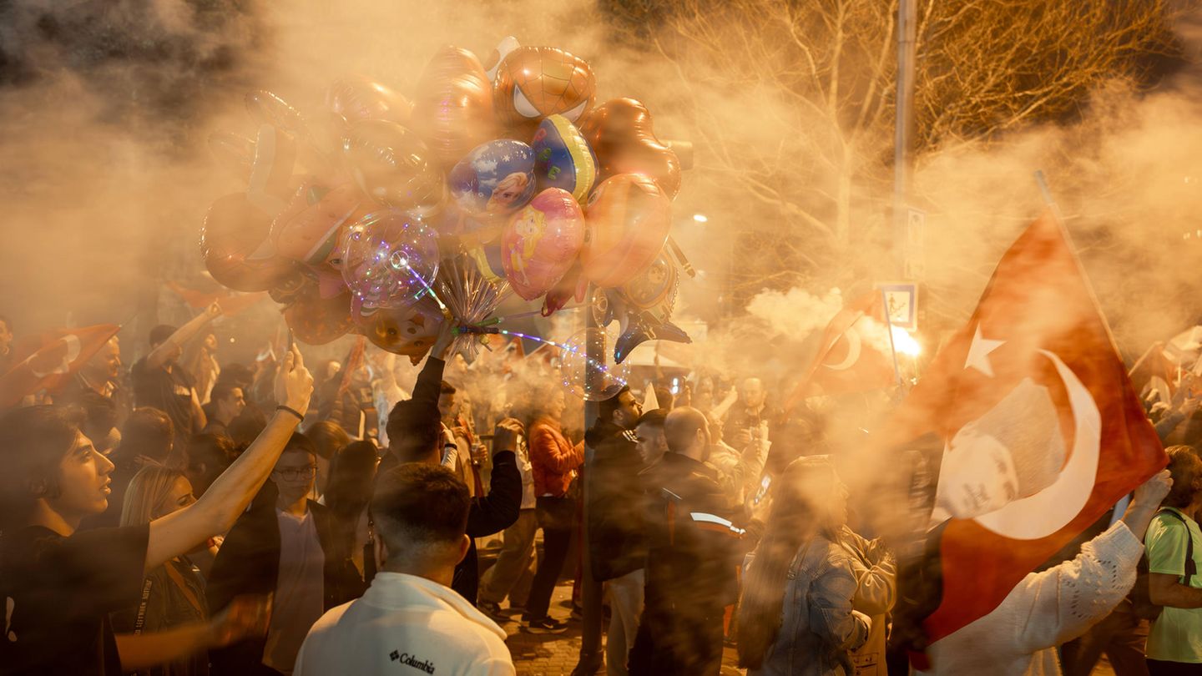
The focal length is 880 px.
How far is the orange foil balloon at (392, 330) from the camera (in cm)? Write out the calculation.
Opposite edges: (351, 316), (444, 316)
Real span: about 36.8 cm
Apparent span = 444 - 351 = 93 px
Depth = focal length * real span / apparent span = 880 * 36.8 / 93 = 348.2 cm
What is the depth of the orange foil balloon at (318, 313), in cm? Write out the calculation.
Opposite edges: (284, 316), (352, 316)
Real span: about 27.1 cm
Apparent span = 352 - 284 = 68 px
Depth = focal length * real span / apparent span = 880 * 27.1 / 68 = 350.7 cm
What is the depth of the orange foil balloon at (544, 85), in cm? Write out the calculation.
Opposite edges: (493, 85), (596, 85)
Real span: about 36.3 cm
Apparent span = 596 - 493 = 103 px
Depth = focal length * real span / apparent span = 880 * 36.3 / 103 = 310.1 cm
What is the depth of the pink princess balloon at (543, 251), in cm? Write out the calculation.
Opposite edges: (543, 189), (543, 296)
Real span: about 35.9 cm
Apparent span = 296 - 189 = 107 px
Depth = focal length * real span / apparent span = 880 * 35.9 / 107 = 295.3 cm
